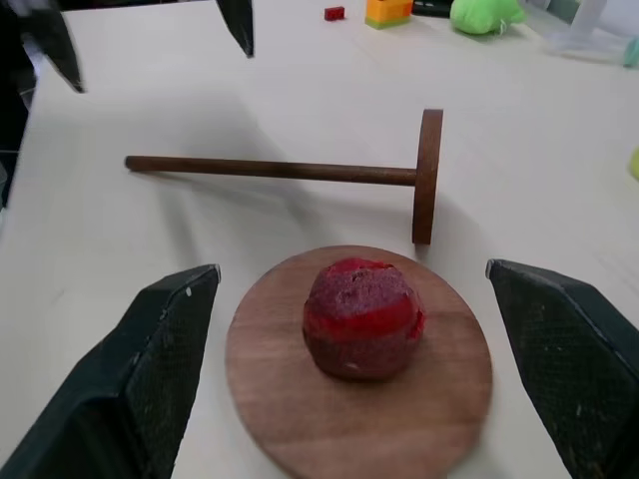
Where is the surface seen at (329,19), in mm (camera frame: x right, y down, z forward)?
(25, -338, 602)

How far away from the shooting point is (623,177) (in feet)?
1.179

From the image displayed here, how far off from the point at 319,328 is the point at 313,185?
17.3 centimetres

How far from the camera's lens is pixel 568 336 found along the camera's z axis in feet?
0.231

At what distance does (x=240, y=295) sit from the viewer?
0.829ft

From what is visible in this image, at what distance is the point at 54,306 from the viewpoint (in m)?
0.245

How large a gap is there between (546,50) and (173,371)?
66.1 centimetres

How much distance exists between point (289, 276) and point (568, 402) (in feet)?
0.612

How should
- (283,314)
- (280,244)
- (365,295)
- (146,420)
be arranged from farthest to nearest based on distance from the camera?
(280,244) > (283,314) > (365,295) > (146,420)

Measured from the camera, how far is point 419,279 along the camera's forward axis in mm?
249

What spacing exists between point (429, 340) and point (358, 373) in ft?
0.187

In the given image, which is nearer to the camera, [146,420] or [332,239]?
[146,420]

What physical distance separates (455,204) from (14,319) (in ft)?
1.047

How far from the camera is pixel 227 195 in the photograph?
31.8cm

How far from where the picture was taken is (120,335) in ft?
0.213

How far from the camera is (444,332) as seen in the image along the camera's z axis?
0.726 ft

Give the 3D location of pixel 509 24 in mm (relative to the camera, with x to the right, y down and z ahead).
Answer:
(303, -332, 601)

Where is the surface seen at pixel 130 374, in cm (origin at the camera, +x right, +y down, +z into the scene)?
(-2.7, 2.0, 5.8)

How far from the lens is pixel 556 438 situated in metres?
0.073

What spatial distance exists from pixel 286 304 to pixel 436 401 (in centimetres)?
9.6

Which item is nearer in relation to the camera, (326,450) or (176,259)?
(326,450)

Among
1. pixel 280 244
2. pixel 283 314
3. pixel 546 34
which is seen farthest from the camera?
pixel 546 34
